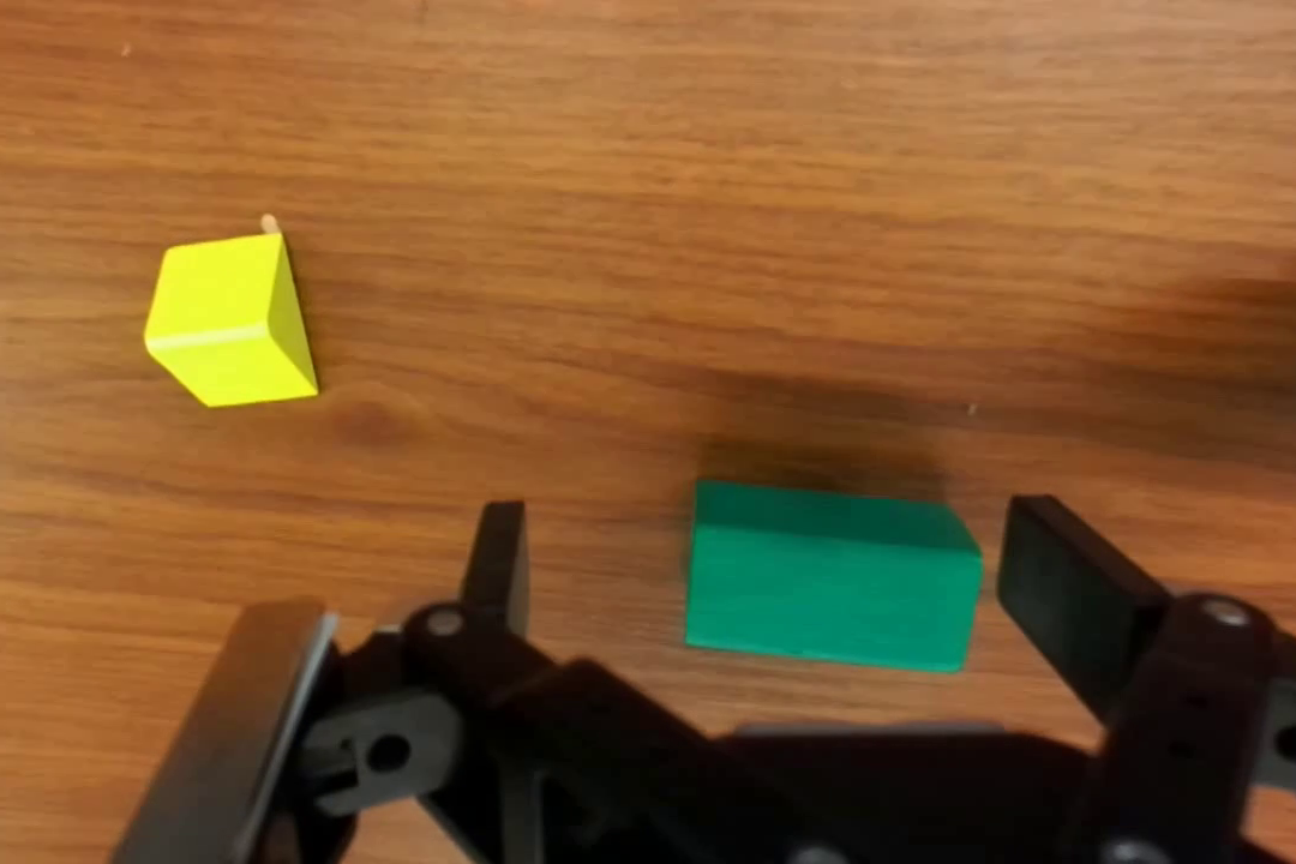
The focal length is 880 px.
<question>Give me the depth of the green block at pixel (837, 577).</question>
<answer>17.9 centimetres</answer>
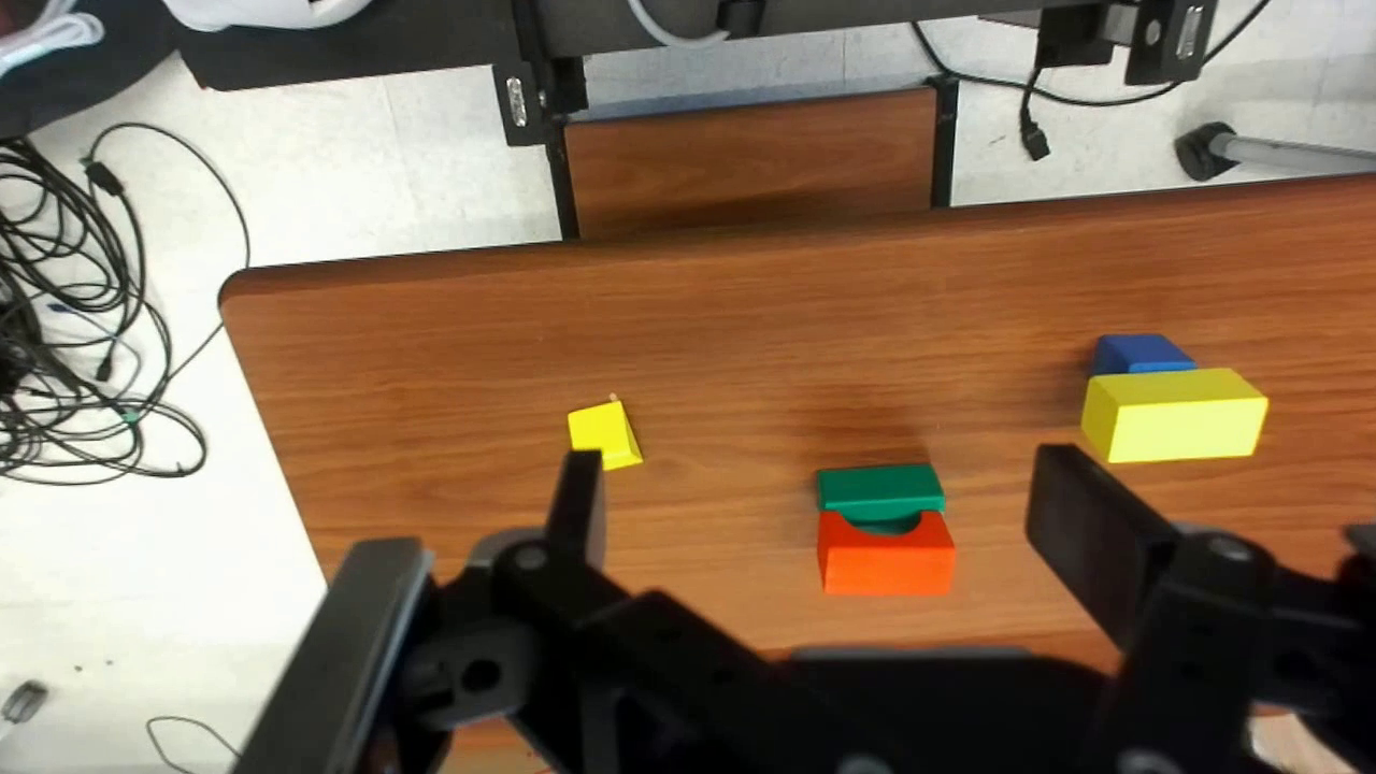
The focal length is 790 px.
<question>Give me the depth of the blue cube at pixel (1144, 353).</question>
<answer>37.1 centimetres</answer>
